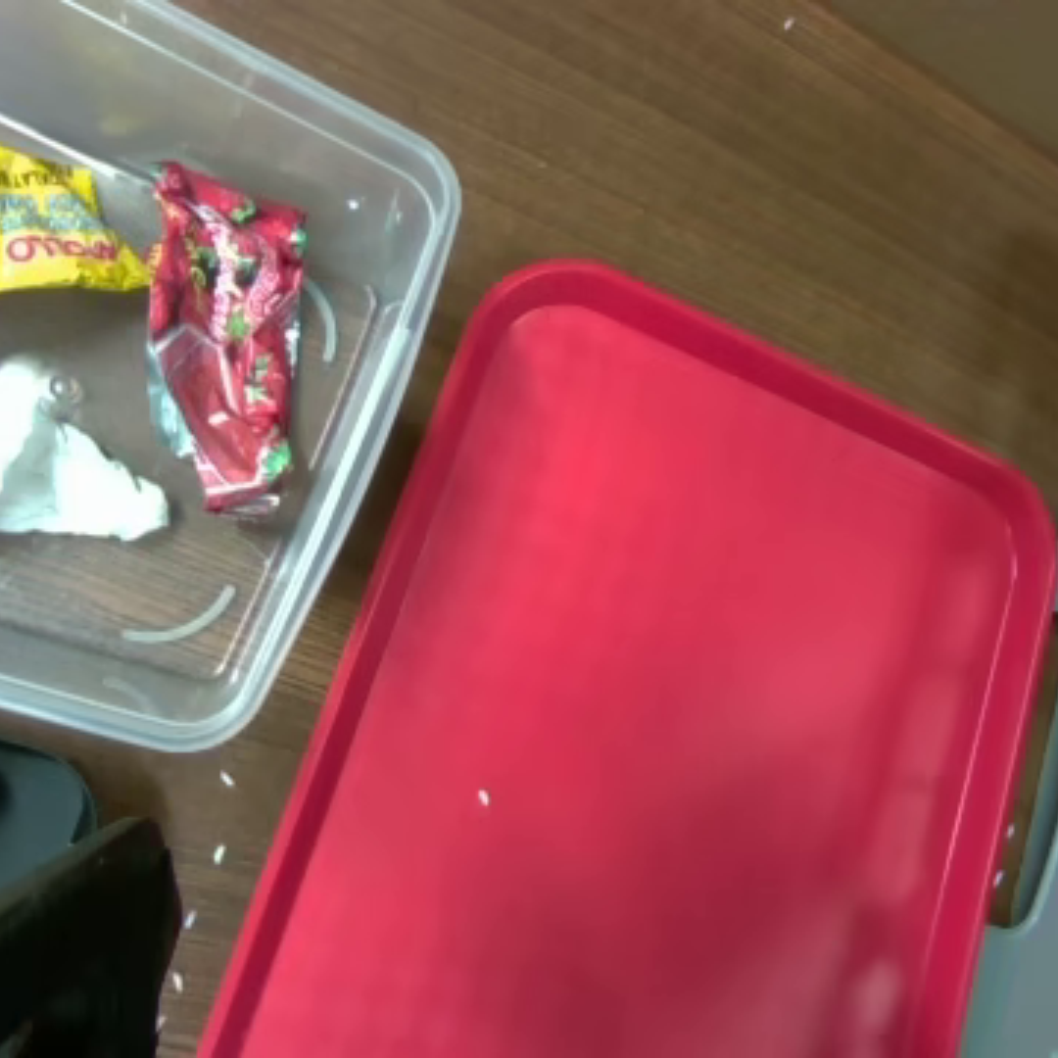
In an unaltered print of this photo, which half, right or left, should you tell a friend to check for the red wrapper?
Left
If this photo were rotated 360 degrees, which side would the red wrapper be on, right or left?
Left
